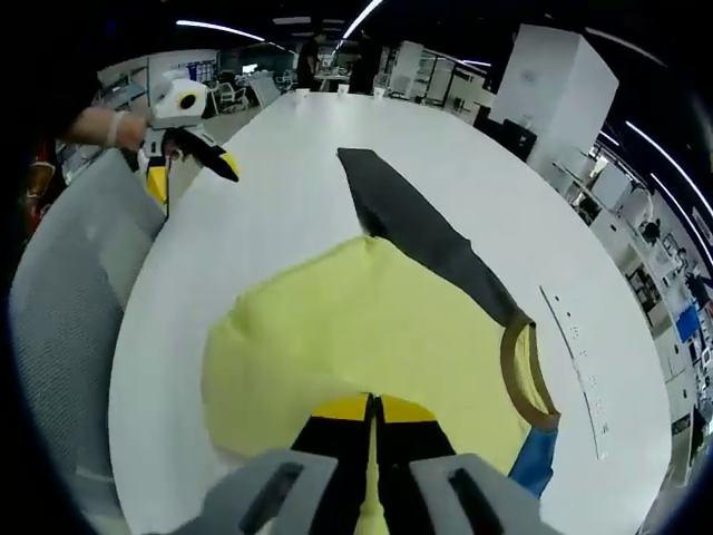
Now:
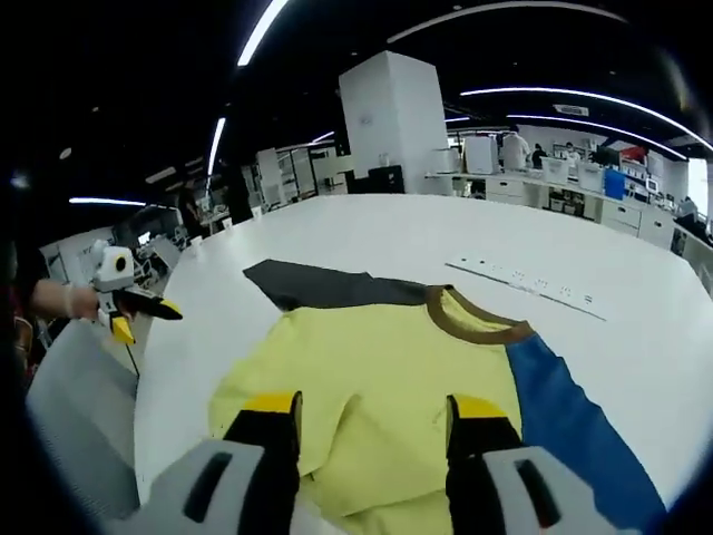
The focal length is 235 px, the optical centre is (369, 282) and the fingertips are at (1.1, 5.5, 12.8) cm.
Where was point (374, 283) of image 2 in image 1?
[472, 262]
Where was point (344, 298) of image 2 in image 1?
[436, 259]
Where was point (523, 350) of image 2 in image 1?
[538, 441]
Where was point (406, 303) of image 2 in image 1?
[489, 312]
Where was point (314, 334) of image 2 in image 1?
[385, 281]
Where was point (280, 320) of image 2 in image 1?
[355, 239]
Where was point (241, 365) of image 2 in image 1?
[290, 274]
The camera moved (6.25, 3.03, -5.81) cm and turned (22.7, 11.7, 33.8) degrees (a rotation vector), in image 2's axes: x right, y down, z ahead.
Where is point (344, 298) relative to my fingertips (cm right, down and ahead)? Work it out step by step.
Same point in image 1: (436, 259)
Lens distortion: small
With the camera's turn undone = (436, 259) rotated by (-22.7, -11.7, -33.8) degrees = (392, 329)
Shift in x = 392 - 344 = 48 px
Pixels from centre = 392 - 369 = 23 px
Depth = (focal length · move right - pixels from centre · move ahead) / shift = (235 · 6.25 - 23 · (-5.81)) / 48 = (1468.75 - (-133.63)) / 48 = 1602.38 / 48 = 33.4 cm
Right of the camera = (x - centre x) · depth / focal length = (344 - 369) · 33.4 / 235 = -3.6 cm
Down from the camera = (y - centre y) · depth / focal length = (298 - 282) · 33.4 / 235 = 2.3 cm
From the fingertips = (right, down, depth) - fingertips = (-3.6, 2.3, 33.4) - (1.1, 5.5, 12.8) = (-4.7, -3.2, 20.6) cm
Between the fingers? no
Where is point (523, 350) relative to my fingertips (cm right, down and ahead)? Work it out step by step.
Same point in image 1: (538, 441)
Lens distortion: noticeable, but triangulation still works here
With the camera's turn undone = (538, 441) rotated by (-22.7, -11.7, -33.8) degrees = (601, 429)
Shift in y = 429 - 350 = 79 px
Pixels from centre = 429 - 282 = 147 px
Depth = (focal length · move down - pixels from centre · move ahead) / shift = (235 · 3.03 - 147 · (-5.81)) / 79 = (712.05 - (-854.07)) / 79 = 1566.12 / 79 = 19.8 cm
Right of the camera ≈ 15.8 cm
Down from the camera ≈ 7.0 cm
From the fingertips = (right, down, depth) - fingertips = (15.8, 7.0, 19.8) - (1.1, 5.5, 12.8) = (14.7, 1.5, 7.0) cm
Between the fingers? no
